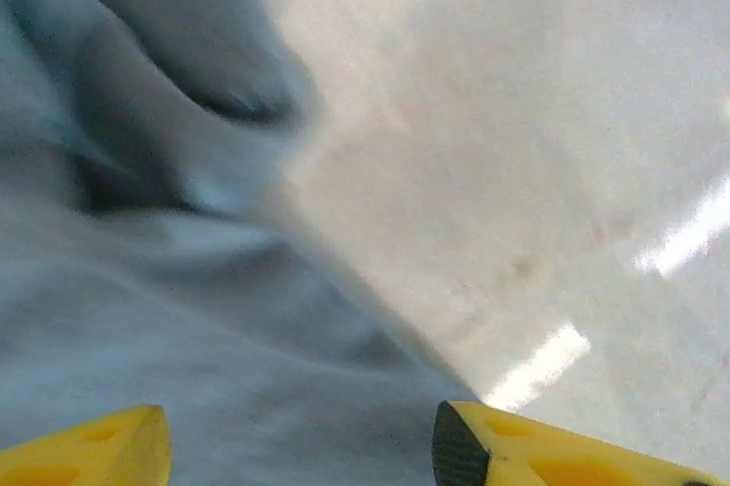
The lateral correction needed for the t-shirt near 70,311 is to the left.
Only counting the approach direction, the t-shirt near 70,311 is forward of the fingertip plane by 6.2cm.
